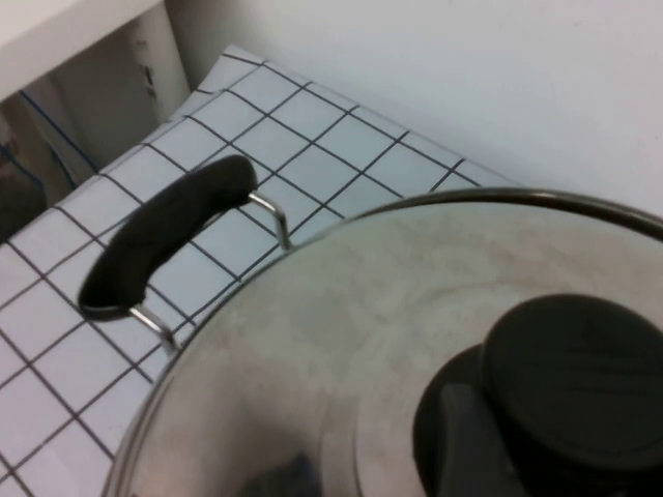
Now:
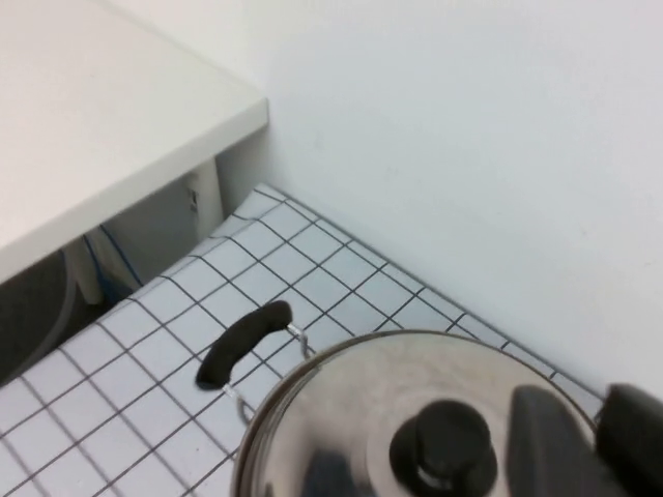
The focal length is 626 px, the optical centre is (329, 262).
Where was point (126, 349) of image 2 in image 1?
[43, 274]
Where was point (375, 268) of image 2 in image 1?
[392, 140]
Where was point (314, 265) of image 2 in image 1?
[306, 143]
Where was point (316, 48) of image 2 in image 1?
out of view
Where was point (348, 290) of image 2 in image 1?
[355, 172]
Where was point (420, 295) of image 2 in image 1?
[458, 170]
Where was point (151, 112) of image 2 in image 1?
out of view
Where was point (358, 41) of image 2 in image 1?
out of view
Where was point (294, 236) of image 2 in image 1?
[277, 107]
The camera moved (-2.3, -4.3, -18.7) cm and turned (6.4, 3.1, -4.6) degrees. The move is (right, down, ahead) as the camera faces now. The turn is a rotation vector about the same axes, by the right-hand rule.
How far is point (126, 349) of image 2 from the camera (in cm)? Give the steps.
Match in image 1: (43, 274)
Lens distortion: small
Corrected for the turn = (43, 274) rotated by (-6.4, -3.1, 4.6) degrees = (-4, 320)
Shift in x = -4 − 126 = -130 px
Pixels from centre = -4 − 329 = -333 px
Depth = (focal length × move right − pixels from centre × move ahead) ÷ shift = (626 × (-2.3) − (-333) × (-18.7)) ÷ (-130) = (-1439.8 − 6227.1) ÷ (-130) = -7666.9 ÷ (-130) = 59.0 cm
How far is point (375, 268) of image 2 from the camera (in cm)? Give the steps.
Match in image 1: (392, 140)
Lens distortion: small
Corrected for the turn = (392, 140) rotated by (-6.4, -3.1, 4.6) degrees = (364, 216)
Shift in y = 216 − 268 = -52 px
Pixels from centre = 216 − 262 = -46 px
Depth = (focal length × move down − pixels from centre × move ahead) ÷ shift = (626 × (-4.3) − (-46) × (-18.7)) ÷ (-52) = (-2691.8 − 860.2) ÷ (-52) = -3552 ÷ (-52) = 68.3 cm
